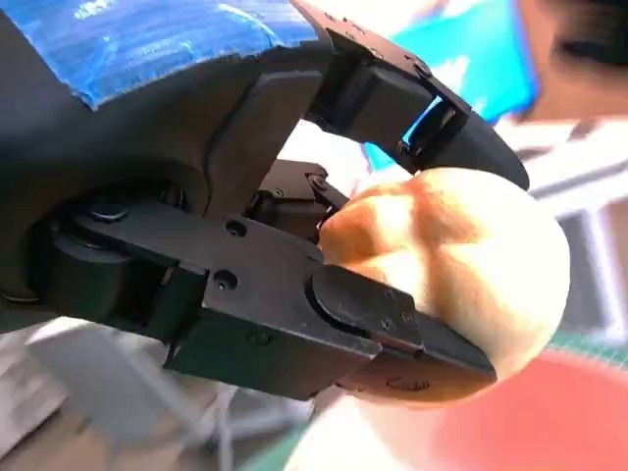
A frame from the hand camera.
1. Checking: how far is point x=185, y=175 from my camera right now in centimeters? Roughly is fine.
Approximately 7 centimetres.
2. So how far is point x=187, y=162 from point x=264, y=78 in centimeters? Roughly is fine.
Just about 2 centimetres.
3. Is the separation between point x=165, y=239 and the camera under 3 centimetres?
no
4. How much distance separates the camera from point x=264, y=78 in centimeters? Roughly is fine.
The depth is 6 centimetres.
